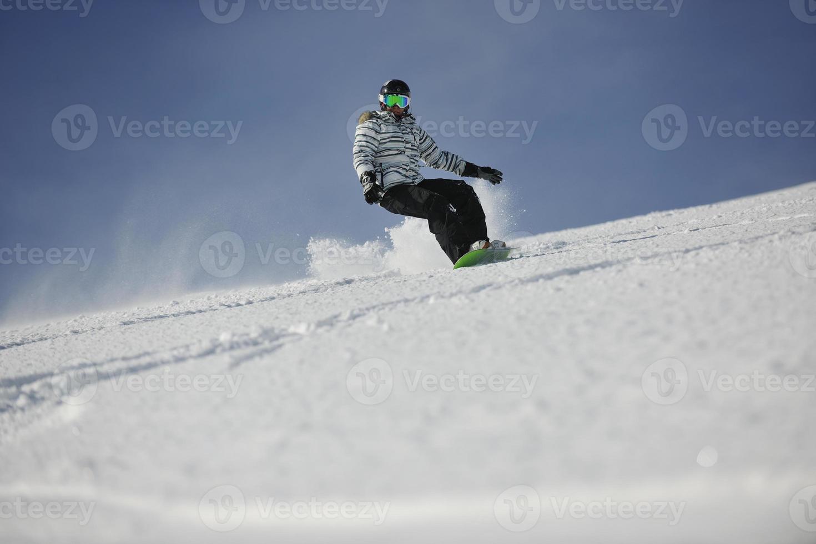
At what distance from the camera does the snowboarder appear?
A: 15.74 m
B: 8.83 m
C: 4.95 m
D: 2.78 m
=> C
Depth to the black snow pants, please.
A: 4.59 m
B: 2.26 m
C: 0.54 m
D: 1.11 m
=> A
What's the distance from my viewpoint to point [351, 465]?
A: 0.78 m
B: 1.60 m
=> B
